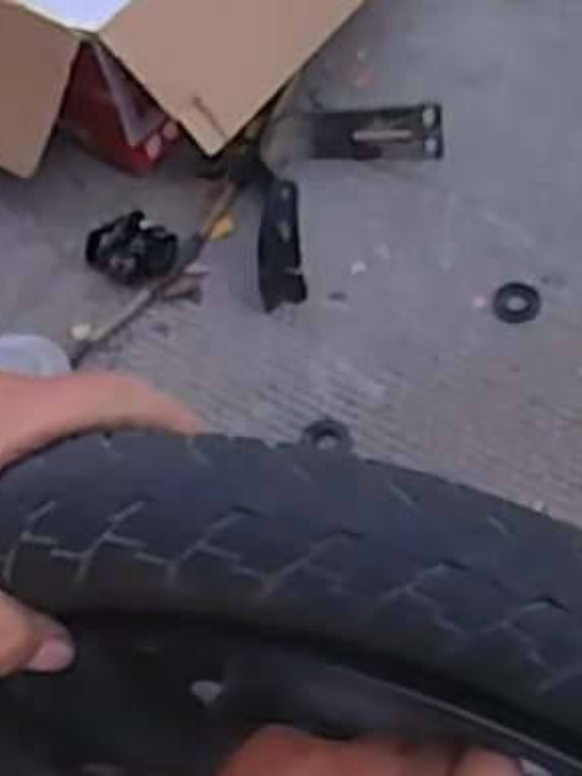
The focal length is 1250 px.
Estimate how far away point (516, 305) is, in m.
0.81
